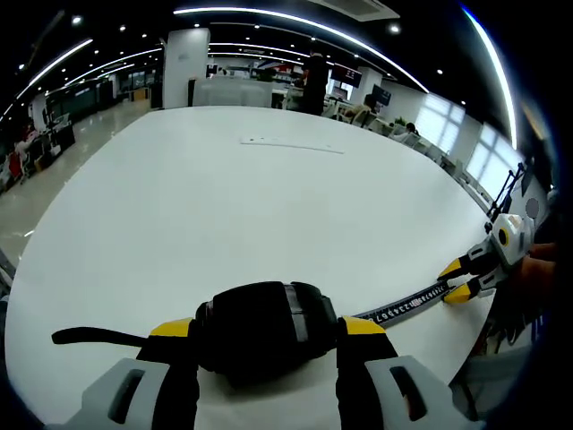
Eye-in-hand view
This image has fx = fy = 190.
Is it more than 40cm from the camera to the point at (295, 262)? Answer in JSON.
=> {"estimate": false}
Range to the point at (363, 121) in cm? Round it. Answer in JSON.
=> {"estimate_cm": 259}
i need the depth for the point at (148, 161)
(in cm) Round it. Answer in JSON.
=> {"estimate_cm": 31}
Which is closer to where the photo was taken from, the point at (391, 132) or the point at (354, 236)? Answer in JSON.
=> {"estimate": "point at (354, 236)"}
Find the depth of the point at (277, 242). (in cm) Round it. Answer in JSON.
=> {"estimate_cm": 22}
